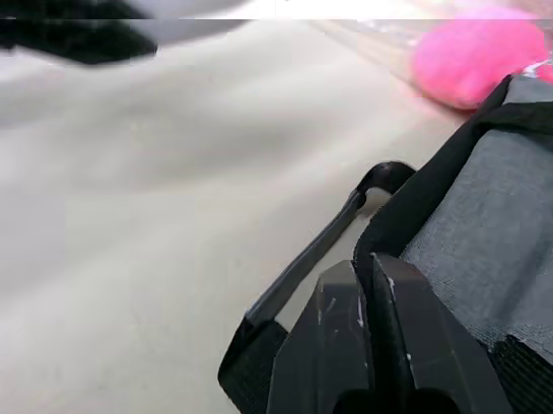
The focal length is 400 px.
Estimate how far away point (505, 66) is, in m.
0.28
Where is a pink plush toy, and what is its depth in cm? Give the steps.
Pixel: (463, 58)
Opposite edges: (414, 76), (544, 40)
Size in pixels = √((544 - 414)² + (76 - 40)²) = 135 px
True size ≈ 9.5 cm
Distance from the camera = focal length × true size / size in pixels = 400 × 9.5 / 135 = 28.1 cm
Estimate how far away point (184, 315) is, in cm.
18.3
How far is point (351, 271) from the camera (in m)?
0.09
